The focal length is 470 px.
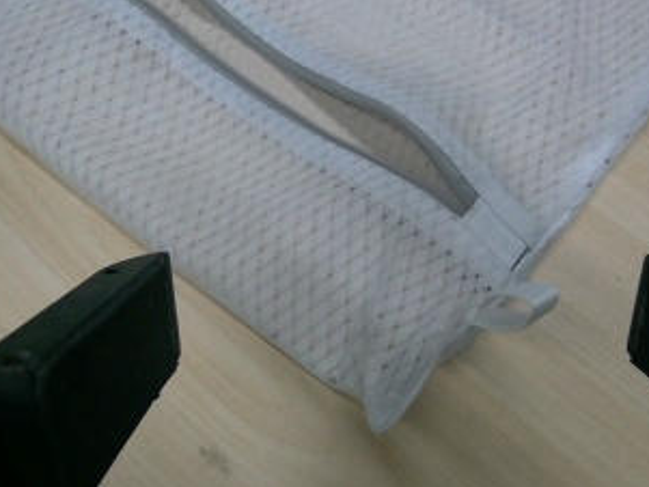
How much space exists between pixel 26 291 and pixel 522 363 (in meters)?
0.19

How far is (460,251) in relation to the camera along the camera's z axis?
0.561 ft

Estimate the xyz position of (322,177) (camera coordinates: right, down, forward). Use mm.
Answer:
(-1, -27, 190)

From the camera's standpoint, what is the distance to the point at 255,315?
178 mm

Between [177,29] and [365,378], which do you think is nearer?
[365,378]

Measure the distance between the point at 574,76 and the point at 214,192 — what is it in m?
0.16

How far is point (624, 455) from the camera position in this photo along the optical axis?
0.16 metres

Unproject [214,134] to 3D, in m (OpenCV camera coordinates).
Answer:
(-0.046, -0.046, 0.200)

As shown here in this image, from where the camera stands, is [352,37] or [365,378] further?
[352,37]

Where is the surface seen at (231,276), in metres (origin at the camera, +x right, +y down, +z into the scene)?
(-0.035, 0.013, 0.182)

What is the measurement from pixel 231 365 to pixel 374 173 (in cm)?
9.2

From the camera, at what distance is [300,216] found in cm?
18.4

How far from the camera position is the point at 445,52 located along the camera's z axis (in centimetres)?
20.6

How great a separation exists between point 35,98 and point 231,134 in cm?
8.9

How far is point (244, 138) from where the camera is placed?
19.9 centimetres

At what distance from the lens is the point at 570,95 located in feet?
0.63

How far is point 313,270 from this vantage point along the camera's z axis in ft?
0.58

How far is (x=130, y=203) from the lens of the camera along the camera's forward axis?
0.20 metres

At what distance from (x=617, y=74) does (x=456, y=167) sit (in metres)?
0.09

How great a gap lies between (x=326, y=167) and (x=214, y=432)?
10.9cm
